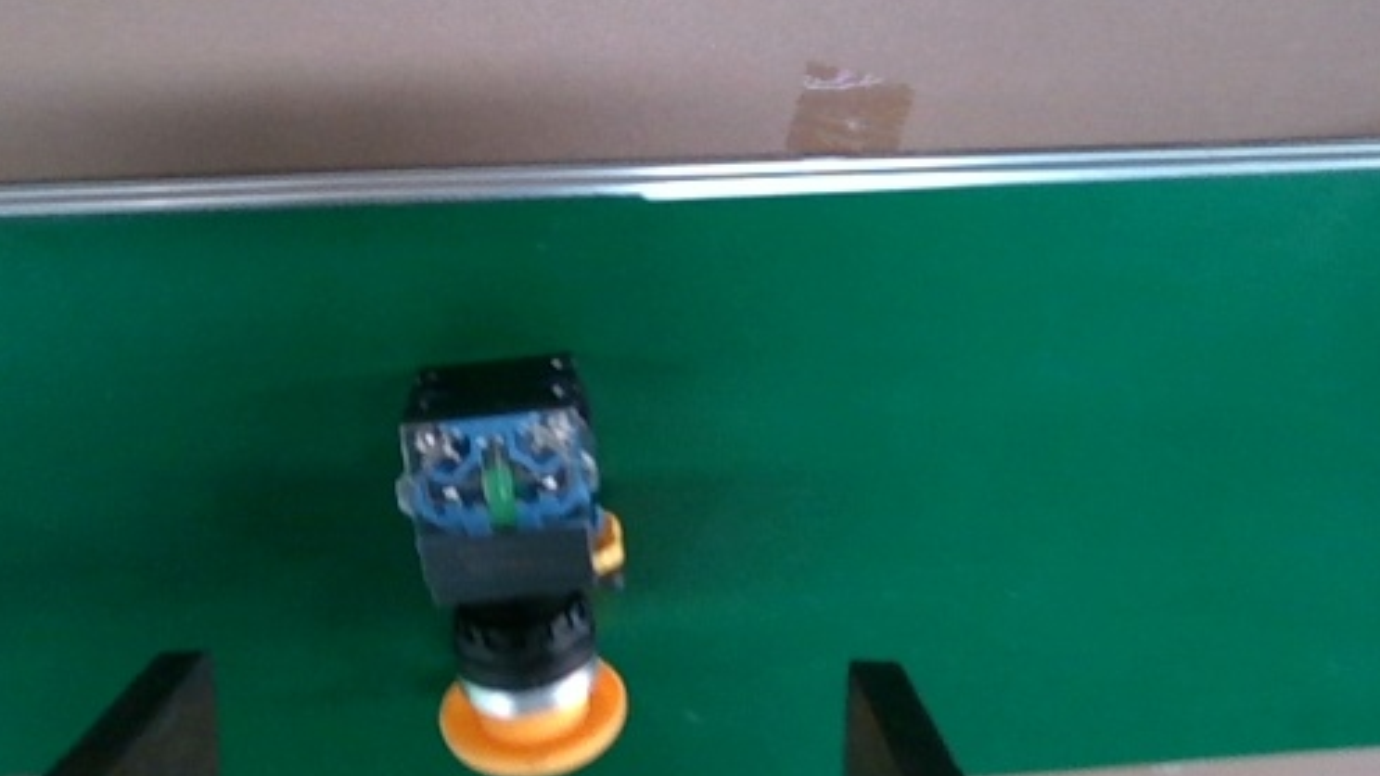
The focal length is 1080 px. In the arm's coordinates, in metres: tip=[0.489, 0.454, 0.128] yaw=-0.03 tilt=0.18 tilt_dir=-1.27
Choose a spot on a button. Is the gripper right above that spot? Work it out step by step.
Button: pixel (516, 571)
Where the gripper would land: (538, 582)
Offset right in the picture ≈ -0.004 m
Offset up in the picture ≈ 0.002 m
Picture right, in the arm's axes = (cos(yaw), sin(yaw)) = (cos(-0.03), sin(-0.03)) = (1.000, -0.030)
Picture up, in the arm's axes = (-sin(yaw), cos(yaw)) = (0.030, 1.000)
Move = offset right · picture right + offset up · picture up = -0.004 · (1.000, -0.030) + 0.002 · (0.030, 1.000) = (-0.004, 0.002) m
New position = tip + move = (0.489, 0.454) + (-0.004, 0.002) = (0.485, 0.456) m
Length of the move = √((-0.004)² + 0.002²) = 0.004 m
Lined up (within 0.02 m)? 0.004 < 0.02, so yes
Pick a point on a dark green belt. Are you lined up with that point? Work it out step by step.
Dark green belt: pixel (1105, 457)
Where the gripper would land: (538, 582)
Offset right in the picture ≈ 0.123 m
Offset up in the picture ≈ 0.004 m
Picture right, in the arm's axes = (cos(yaw), sin(yaw)) = (cos(-0.03), sin(-0.03)) = (1.000, -0.030)
Picture up, in the arm's axes = (-sin(yaw), cos(yaw)) = (0.030, 1.000)
Move = offset right · picture right + offset up · picture up = 0.123 · (1.000, -0.030) + 0.004 · (0.030, 1.000) = (0.123, 0.000) m
New position = tip + move = (0.489, 0.454) + (0.123, 0.000) = (0.612, 0.454) m
Length of the move = √(0.123² + 0.000²) = 0.123 m
Lined up (within 0.02 m)? 0.123 ≥ 0.02, so no
